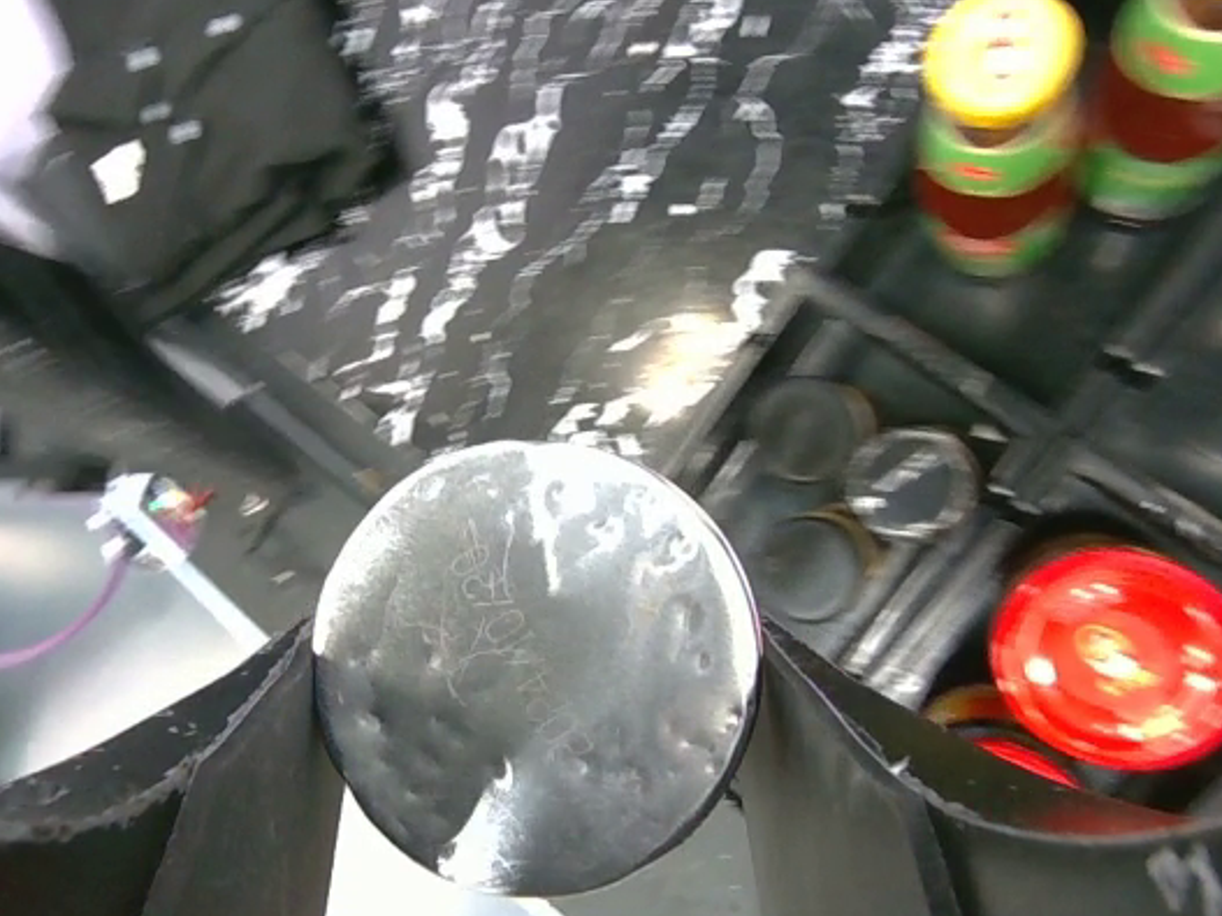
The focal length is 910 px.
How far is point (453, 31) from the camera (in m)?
0.53
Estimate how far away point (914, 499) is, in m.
0.32
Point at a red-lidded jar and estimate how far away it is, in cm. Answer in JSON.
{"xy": [1121, 657], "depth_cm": 26.8}
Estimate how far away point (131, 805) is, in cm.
6.4
